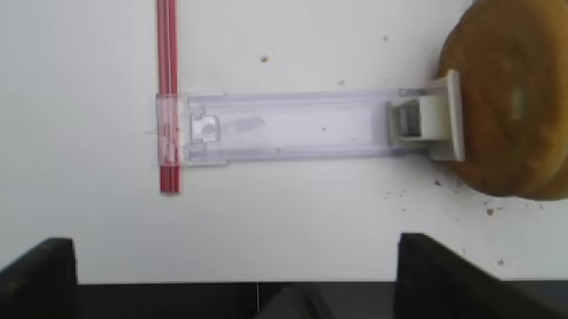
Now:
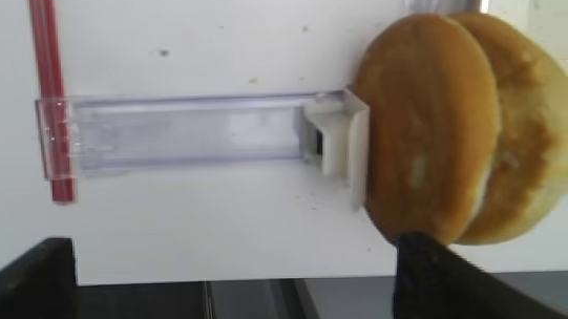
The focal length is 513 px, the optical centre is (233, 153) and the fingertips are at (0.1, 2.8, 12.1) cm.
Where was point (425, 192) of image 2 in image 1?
[528, 117]
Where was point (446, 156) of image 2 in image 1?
[545, 72]
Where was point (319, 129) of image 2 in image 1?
[415, 99]
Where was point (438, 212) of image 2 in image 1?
[545, 125]
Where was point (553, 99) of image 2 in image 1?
out of view
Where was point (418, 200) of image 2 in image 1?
[523, 129]
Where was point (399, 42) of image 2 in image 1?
[477, 15]
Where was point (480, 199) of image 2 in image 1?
out of view
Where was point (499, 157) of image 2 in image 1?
out of view
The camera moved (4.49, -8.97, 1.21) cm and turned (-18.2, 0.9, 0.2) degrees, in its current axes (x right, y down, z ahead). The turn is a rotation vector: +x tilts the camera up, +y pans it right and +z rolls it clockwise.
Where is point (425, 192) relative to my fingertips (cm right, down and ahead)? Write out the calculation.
Same point in image 1: (528, 117)
Lens distortion: small
With the camera's turn undone = (528, 117) rotated by (18.2, -0.9, -0.2) degrees = (539, -56)
Disparity in y = -56 - 192 = -248 px
Pixels from centre = -56 - 153 = -209 px
Depth = (focal length × move down - pixels from centre × move ahead) / disparity = (513 × (-8.97) - (-209) × 1.21) / (-248) = (-4601.61 - (-252.89)) / (-248) = -4348.72 / (-248) = 17.5 cm
Right of the camera = (x - centre x) × depth / focal length = (425 - 233) × 17.5 / 513 = 6.5 cm
Down from the camera = (y - centre y) × depth / focal length = (192 - 153) × 17.5 / 513 = 1.3 cm
From the fingertips = (right, down, depth) - fingertips = (6.5, 1.3, 17.5) - (0.1, 2.8, 12.1) = (6.4, -1.5, 5.4) cm
Is that point where the fingertips would close? no
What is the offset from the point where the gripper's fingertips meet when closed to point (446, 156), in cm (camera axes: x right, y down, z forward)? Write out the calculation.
Same point in image 1: (545, 72)
Lens distortion: small
With the camera's turn undone = (545, 72) rotated by (18.2, -0.9, -0.2) degrees = (567, -110)
Disparity in y = -110 - 156 = -266 px
Pixels from centre = -110 - 153 = -263 px
Depth = (focal length × move down - pixels from centre × move ahead) / disparity = (513 × (-8.97) - (-263) × 1.21) / (-266) = (-4601.61 - (-318.23)) / (-266) = -4283.38 / (-266) = 16.1 cm
Right of the camera = (x - centre x) × depth / focal length = (446 - 233) × 16.1 / 513 = 6.7 cm
Down from the camera = (y - centre y) × depth / focal length = (156 - 153) × 16.1 / 513 = 0.1 cm
From the fingertips = (right, down, depth) - fingertips = (6.7, 0.1, 16.1) - (0.1, 2.8, 12.1) = (6.6, -2.7, 4.0) cm
Is that point where the fingertips would close? no
